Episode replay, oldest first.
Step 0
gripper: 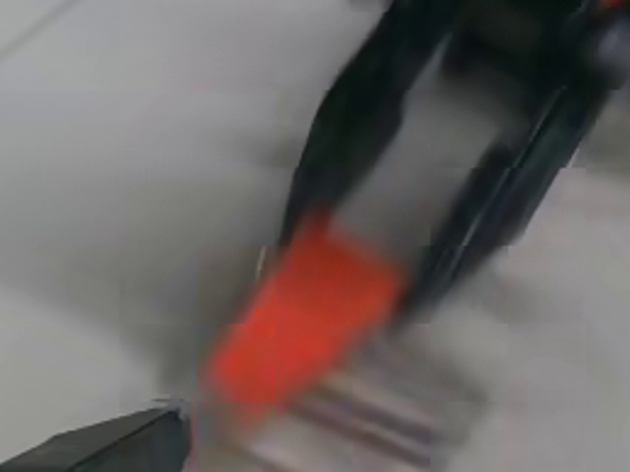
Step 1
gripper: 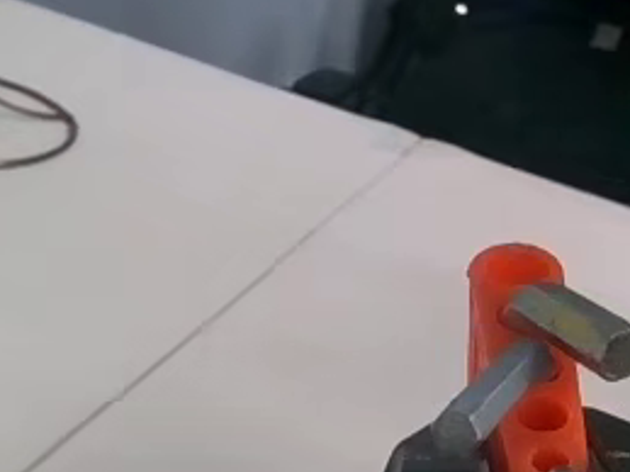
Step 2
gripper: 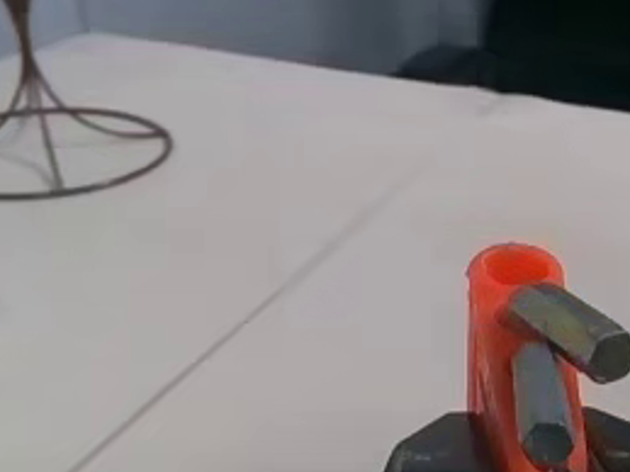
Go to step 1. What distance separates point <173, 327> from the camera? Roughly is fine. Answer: 40 centimeters
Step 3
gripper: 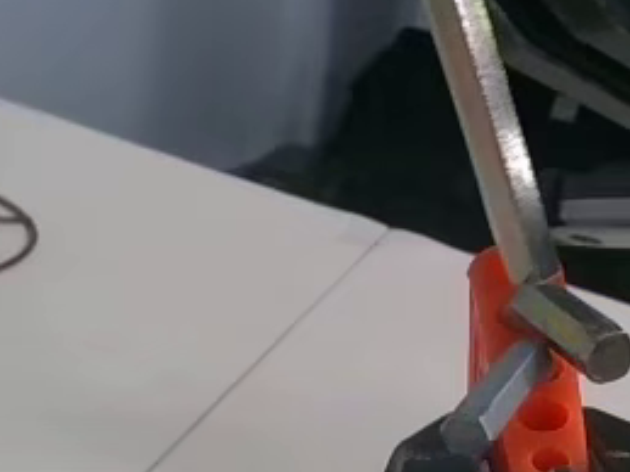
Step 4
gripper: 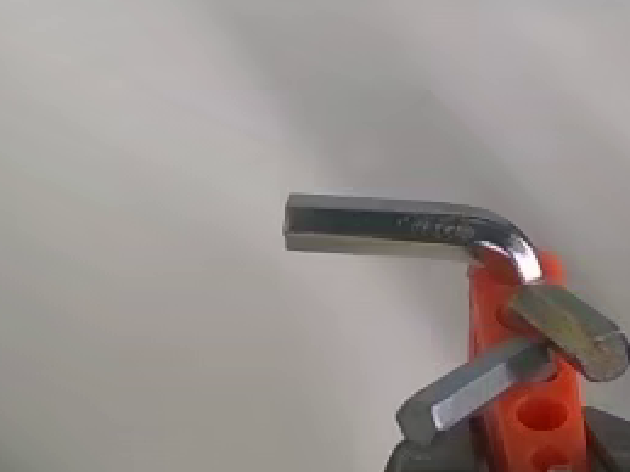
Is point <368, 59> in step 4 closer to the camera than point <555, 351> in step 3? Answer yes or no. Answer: no
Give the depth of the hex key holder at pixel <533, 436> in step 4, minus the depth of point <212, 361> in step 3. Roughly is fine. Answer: -38 centimeters
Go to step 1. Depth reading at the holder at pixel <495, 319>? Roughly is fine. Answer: 9 centimeters
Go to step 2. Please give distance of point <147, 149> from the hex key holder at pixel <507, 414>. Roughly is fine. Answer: 56 centimeters
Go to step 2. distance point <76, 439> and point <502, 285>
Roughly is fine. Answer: 29 centimeters
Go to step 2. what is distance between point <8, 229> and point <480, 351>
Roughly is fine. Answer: 46 centimeters
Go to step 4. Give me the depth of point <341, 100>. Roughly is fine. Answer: 26 centimeters
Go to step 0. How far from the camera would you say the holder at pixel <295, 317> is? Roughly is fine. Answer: 21 centimeters
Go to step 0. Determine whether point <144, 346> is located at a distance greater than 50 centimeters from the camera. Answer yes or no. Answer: no
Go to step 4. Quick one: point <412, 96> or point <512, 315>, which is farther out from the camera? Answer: point <412, 96>
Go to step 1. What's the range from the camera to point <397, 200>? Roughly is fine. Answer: 59 centimeters
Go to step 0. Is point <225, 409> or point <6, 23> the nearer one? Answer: point <225, 409>
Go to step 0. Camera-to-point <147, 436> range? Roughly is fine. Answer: 9 centimeters
